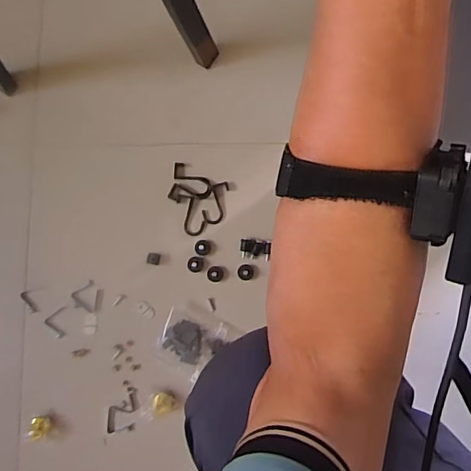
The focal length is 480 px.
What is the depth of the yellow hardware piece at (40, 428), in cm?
61.1
